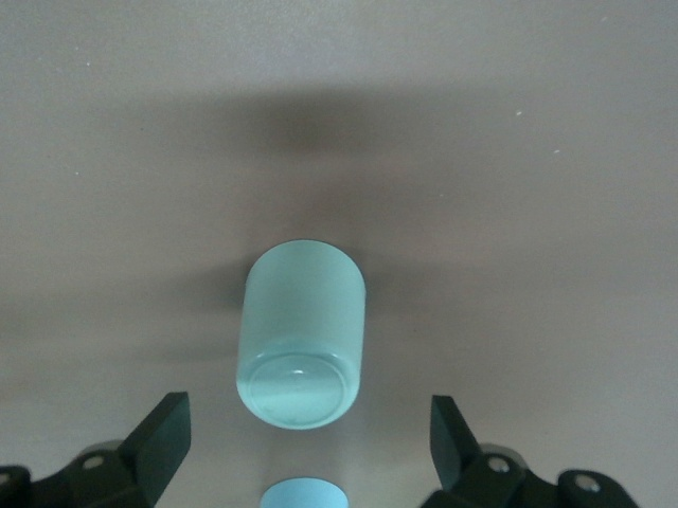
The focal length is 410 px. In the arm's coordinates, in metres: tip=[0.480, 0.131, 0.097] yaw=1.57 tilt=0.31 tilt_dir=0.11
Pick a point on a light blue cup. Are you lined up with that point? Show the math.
Light blue cup: at (300, 351)
Where the gripper would land: (315, 370)
Error right in the image ≈ -0.006 m
Error up in the image ≈ 0.010 m
Image right, in the arm's axes = (cos(yaw), sin(yaw)) = (cos(1.57), sin(1.57)) = (0.001, 1.000)
Image up, in the arm's axes = (-sin(yaw), cos(yaw)) = (-1.000, 0.001)
Move = error right × image right + error up × image up = -0.006 × (0.001, 1.000) + 0.010 × (-1.000, 0.001) = (-0.010, -0.006) m
Target = tip + move = (0.480, 0.131) + (-0.010, -0.006) = (0.470, 0.125) m
Length of the move = √((-0.010)² + (-0.006)²) = 0.012 m
Lined up (within 0.02 m)? 0.012 < 0.02, so yes
